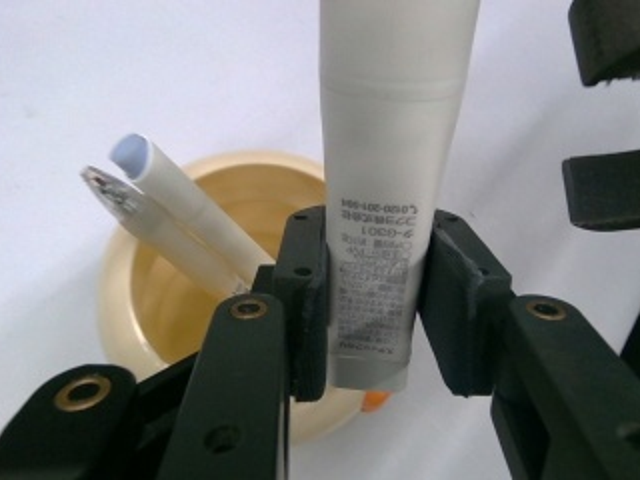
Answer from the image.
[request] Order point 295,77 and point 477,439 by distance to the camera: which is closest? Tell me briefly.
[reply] Comparing how far point 295,77 and point 477,439 are from the camera, the nearer is point 477,439.
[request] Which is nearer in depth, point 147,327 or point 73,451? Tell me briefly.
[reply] Of the two, point 147,327 and point 73,451, the one nearest the camera is point 73,451.
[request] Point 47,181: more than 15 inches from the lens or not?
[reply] no
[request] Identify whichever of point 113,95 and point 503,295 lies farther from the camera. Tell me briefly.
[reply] Looking at point 113,95 and point 503,295, the one further back is point 113,95.
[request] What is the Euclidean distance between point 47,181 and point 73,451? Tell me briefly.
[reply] The estimated distance from point 73,451 to point 47,181 is 9.2 inches.
